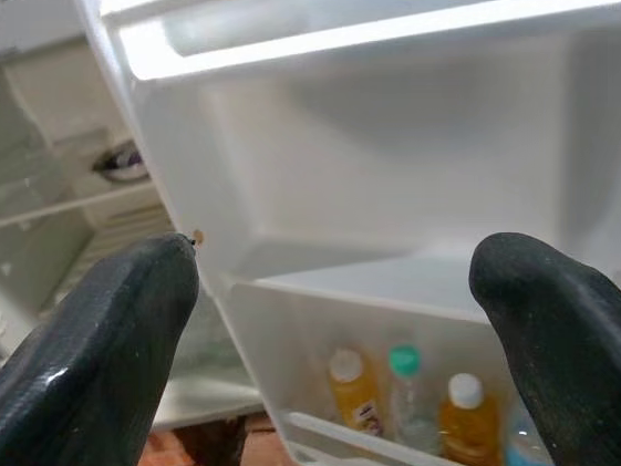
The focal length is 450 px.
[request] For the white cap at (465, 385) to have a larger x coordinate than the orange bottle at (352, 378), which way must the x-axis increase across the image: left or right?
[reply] Right
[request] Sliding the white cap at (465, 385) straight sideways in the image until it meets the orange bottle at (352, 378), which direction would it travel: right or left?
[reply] Left
